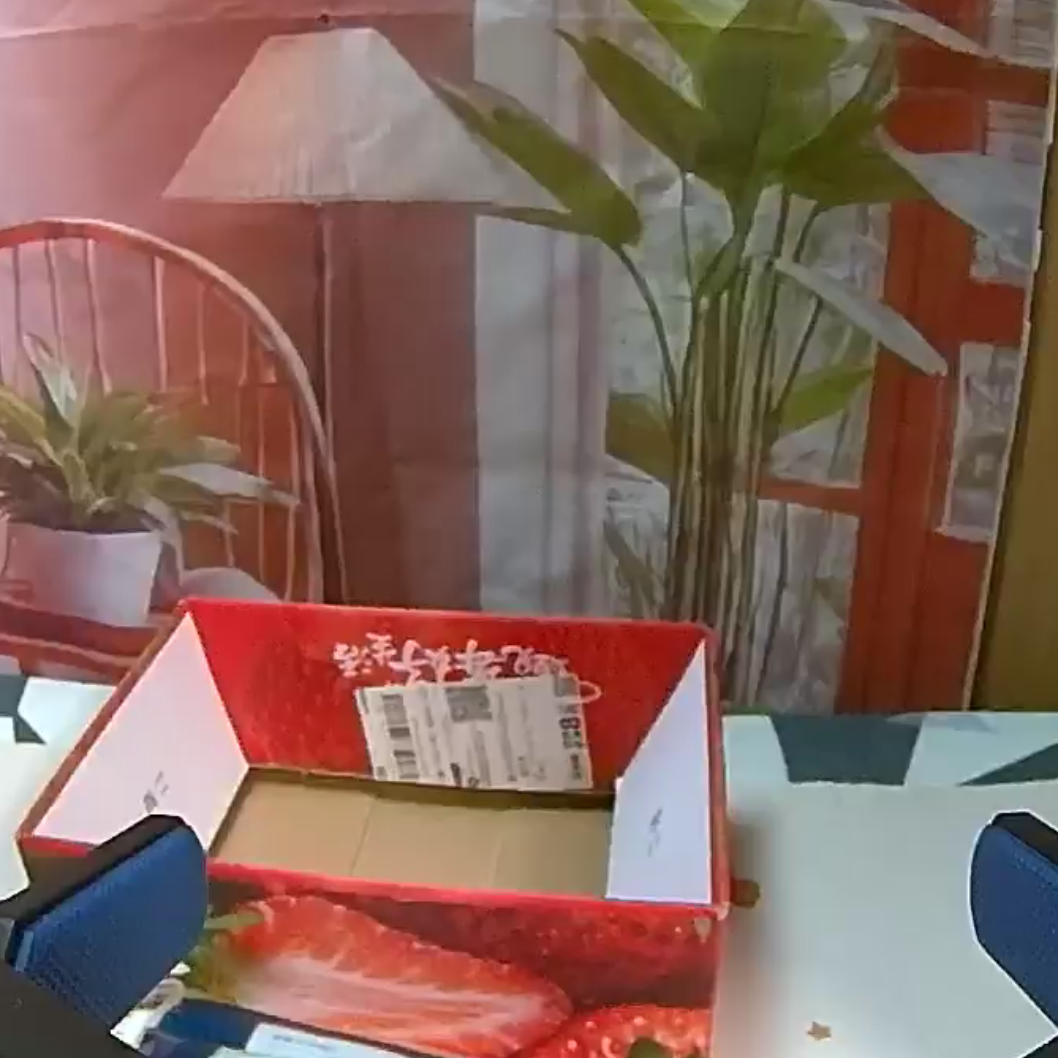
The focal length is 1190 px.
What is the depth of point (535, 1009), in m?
0.474
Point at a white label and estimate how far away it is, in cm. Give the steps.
Pixel: (506, 728)
Edges: (367, 744), (585, 729)
Size in the image = sqrt((585 - 367)^2 + (744 - 729)^2) = 219 px
Actual size ≈ 12.9 cm
Distance = focal length * actual size / size in the image = 1190 * 12.9 / 219 = 70.1 cm
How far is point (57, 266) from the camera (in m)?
0.811
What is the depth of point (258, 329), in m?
0.826
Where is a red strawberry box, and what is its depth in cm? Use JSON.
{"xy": [464, 821], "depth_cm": 68.0}
